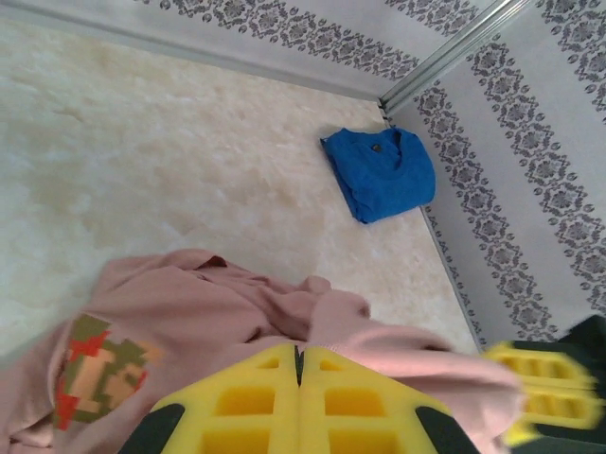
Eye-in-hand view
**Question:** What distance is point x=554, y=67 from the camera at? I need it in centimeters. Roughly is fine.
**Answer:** 63 centimeters

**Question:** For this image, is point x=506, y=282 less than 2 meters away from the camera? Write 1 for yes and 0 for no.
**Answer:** 1

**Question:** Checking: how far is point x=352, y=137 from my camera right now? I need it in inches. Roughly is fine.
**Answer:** 25 inches

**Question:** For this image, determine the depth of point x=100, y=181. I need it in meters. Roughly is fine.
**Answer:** 0.39 meters

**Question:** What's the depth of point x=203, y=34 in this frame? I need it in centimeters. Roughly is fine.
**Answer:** 54 centimeters

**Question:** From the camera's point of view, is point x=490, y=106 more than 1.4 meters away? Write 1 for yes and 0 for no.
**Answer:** 0

